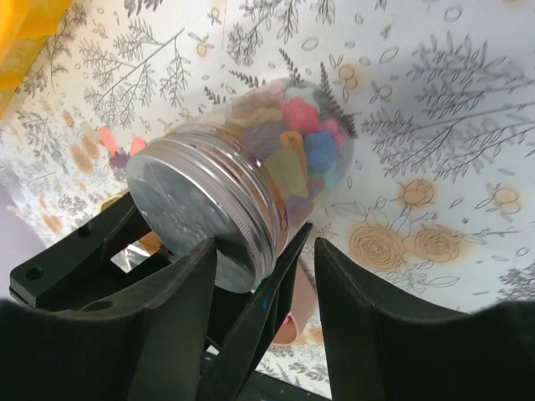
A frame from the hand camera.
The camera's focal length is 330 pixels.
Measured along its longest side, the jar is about 12.5 centimeters.
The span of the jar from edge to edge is 7.2 centimeters.
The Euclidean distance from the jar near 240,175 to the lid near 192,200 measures 2.3 centimeters.
